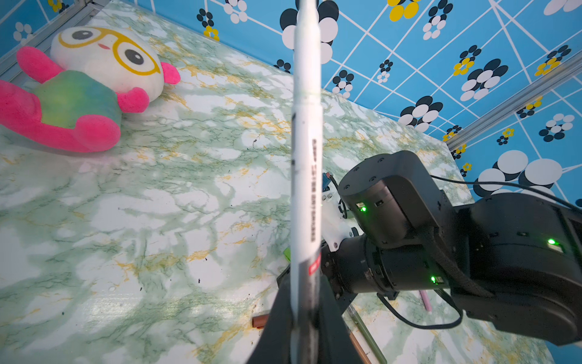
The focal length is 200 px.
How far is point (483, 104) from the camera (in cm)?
73.9
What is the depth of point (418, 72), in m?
0.63
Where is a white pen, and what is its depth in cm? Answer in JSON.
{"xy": [307, 151], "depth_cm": 6.7}
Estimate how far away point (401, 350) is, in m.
0.34
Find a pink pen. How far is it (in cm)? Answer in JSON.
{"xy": [425, 301], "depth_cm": 40.3}
